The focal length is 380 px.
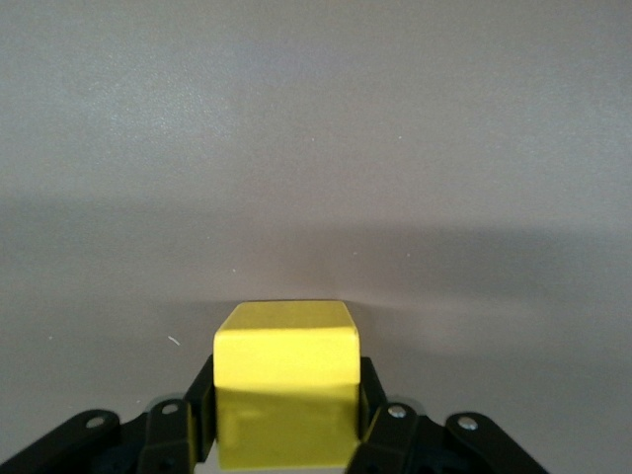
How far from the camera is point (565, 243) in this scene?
0.17 metres

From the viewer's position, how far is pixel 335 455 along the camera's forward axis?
12.9 cm

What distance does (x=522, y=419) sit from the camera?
188mm

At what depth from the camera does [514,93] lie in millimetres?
164

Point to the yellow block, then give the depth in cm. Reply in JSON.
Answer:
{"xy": [287, 396], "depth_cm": 12.9}

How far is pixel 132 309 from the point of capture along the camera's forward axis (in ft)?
0.60

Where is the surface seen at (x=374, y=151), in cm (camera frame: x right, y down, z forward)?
(2.5, -3.8, 16.9)

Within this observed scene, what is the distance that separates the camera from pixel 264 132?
0.17 meters

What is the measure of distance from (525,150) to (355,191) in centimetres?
7.7

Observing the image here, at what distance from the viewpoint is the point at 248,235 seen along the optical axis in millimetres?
176

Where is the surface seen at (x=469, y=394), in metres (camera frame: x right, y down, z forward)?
(0.074, 0.076, 0.186)

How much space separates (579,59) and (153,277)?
0.21 metres

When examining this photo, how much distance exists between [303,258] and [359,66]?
0.09 metres

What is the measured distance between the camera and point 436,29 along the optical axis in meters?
0.16

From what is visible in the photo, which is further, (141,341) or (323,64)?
(141,341)

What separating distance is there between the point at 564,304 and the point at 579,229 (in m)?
0.04
